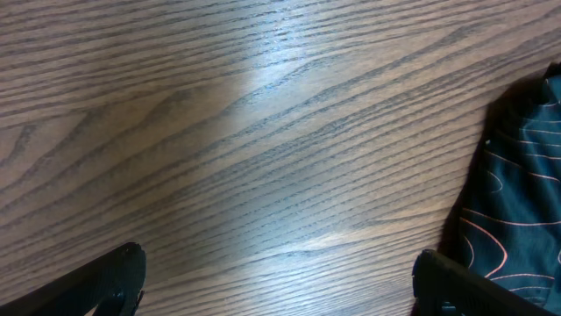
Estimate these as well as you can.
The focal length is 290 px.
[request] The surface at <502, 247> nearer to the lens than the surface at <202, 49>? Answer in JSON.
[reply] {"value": false}
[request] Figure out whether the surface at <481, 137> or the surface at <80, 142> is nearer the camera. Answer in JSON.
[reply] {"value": "surface at <80, 142>"}
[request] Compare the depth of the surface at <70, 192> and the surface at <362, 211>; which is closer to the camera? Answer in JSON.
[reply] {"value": "surface at <70, 192>"}
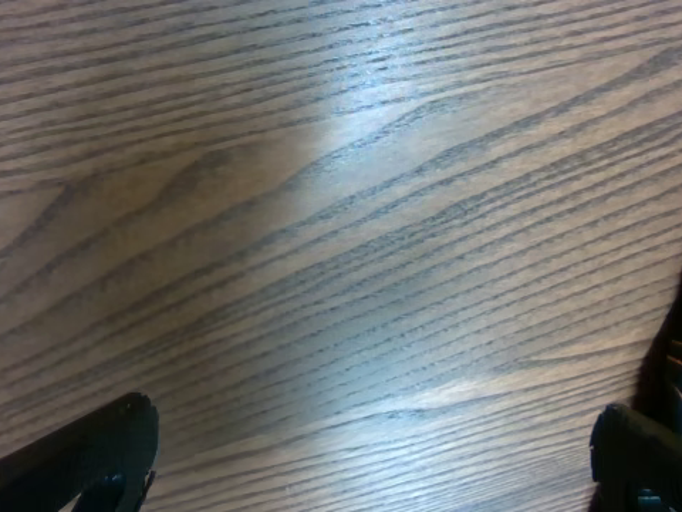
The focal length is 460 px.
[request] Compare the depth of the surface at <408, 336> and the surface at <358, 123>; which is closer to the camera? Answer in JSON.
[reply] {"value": "surface at <358, 123>"}
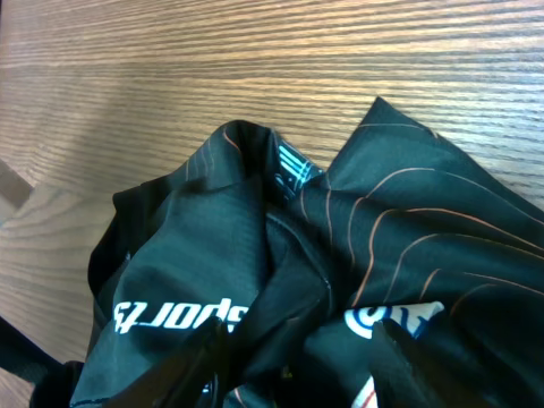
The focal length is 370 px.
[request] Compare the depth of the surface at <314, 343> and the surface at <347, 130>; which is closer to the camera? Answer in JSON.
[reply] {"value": "surface at <314, 343>"}
